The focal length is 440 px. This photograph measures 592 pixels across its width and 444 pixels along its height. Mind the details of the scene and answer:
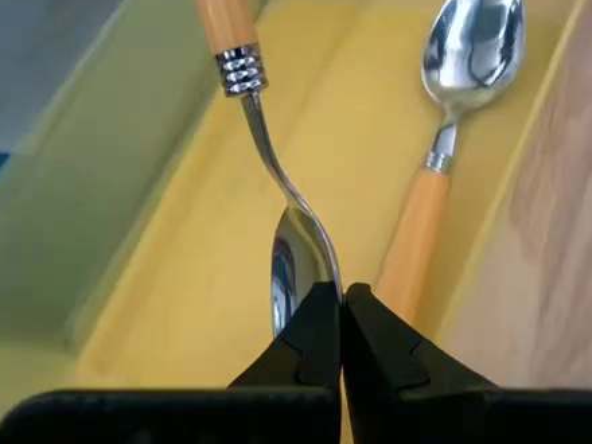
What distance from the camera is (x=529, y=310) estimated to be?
0.482ft

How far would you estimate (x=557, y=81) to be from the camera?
17.6 cm

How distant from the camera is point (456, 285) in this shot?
15.2cm

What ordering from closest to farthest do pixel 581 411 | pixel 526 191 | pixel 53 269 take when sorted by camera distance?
pixel 581 411, pixel 526 191, pixel 53 269

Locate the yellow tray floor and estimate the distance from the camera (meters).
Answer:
(197, 214), 0.214 meters

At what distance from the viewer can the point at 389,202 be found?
0.177m

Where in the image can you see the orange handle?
(224, 16)

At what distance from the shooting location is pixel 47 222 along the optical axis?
0.191 meters

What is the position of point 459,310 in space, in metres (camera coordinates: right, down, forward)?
(0.057, 0.031, 0.153)

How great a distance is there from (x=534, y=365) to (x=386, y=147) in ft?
0.328

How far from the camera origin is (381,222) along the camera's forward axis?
0.175m

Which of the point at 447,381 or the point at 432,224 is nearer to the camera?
the point at 447,381

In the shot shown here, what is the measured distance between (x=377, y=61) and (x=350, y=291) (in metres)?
0.147

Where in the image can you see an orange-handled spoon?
(263, 144)

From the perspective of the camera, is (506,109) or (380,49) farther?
(380,49)

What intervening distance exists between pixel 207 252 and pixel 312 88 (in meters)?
0.096

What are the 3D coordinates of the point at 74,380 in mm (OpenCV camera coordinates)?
(-98, 70, 190)

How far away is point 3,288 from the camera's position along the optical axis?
182 millimetres

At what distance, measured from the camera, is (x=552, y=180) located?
161 millimetres

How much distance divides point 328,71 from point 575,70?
106mm
